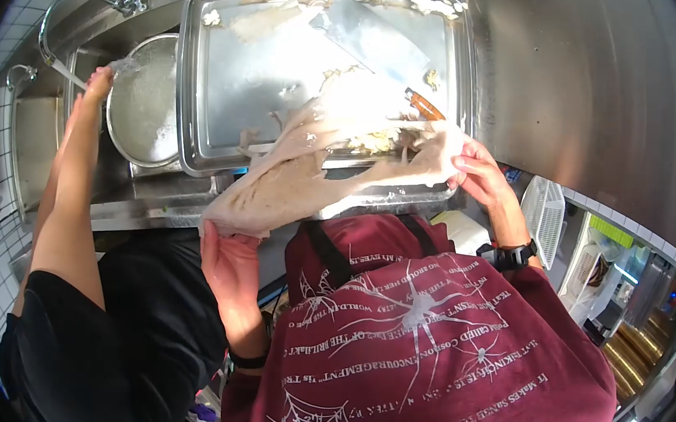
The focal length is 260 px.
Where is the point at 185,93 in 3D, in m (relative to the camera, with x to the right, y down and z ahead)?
(-0.283, -0.216, 0.373)

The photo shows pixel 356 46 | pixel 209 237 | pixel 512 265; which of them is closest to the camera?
pixel 209 237

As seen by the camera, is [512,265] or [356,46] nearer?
[512,265]

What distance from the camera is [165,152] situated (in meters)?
0.57

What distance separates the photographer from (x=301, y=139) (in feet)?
1.44

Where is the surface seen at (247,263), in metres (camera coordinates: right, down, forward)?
(-0.120, 0.070, 0.317)

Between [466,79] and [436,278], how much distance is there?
0.42 m

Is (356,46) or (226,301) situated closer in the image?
(226,301)

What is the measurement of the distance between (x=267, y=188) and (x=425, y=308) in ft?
0.79

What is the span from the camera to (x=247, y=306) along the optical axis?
304mm

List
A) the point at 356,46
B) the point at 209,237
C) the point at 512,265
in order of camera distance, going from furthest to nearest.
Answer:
1. the point at 356,46
2. the point at 512,265
3. the point at 209,237

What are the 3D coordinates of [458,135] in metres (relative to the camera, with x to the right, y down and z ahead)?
(0.175, -0.110, 0.330)

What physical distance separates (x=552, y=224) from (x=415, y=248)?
1.33 meters

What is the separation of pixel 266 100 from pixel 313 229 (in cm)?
26.3

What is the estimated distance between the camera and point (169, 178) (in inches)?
28.27

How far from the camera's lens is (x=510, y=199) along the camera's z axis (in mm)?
337

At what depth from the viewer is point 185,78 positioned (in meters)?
0.36

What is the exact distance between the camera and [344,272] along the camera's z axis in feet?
1.23

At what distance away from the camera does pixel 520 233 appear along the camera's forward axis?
33.5 cm

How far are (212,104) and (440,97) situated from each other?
0.45 metres

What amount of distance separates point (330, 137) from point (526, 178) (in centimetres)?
121.1

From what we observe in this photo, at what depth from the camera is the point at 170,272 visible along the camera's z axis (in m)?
0.36

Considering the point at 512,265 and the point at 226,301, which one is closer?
the point at 226,301
